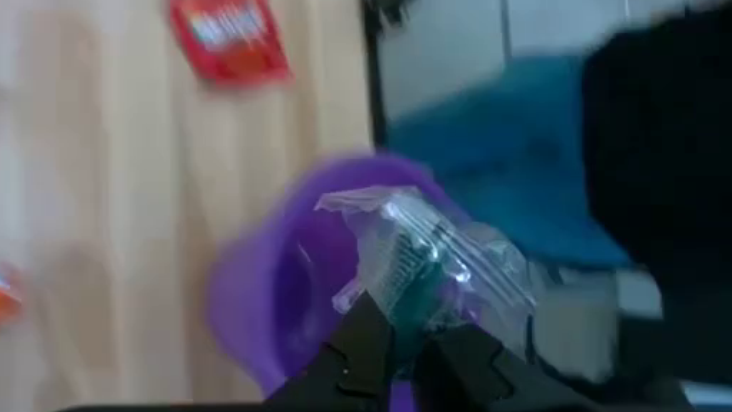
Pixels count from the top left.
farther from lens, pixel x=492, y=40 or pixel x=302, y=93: Pixel x=492, y=40.
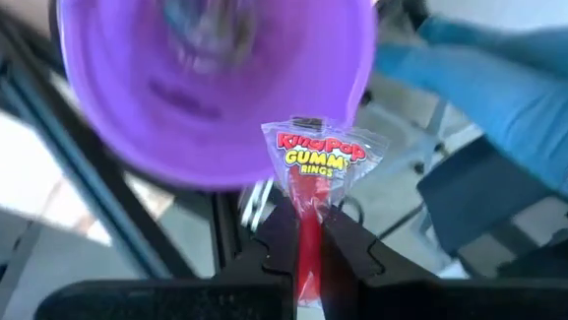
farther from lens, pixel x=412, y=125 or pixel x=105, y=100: Pixel x=412, y=125.
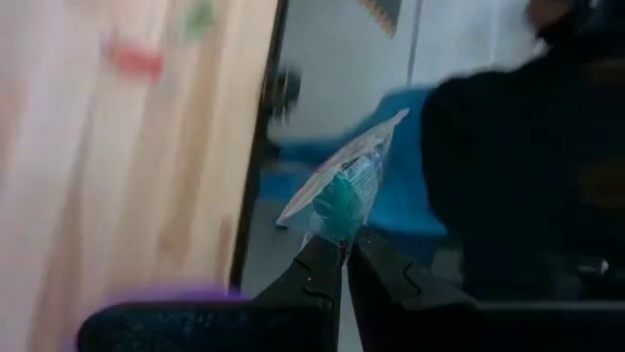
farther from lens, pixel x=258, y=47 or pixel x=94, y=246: Pixel x=258, y=47.
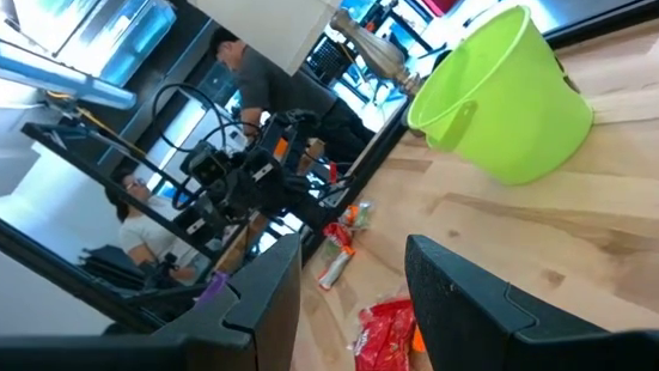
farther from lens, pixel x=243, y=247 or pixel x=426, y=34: Pixel x=426, y=34.
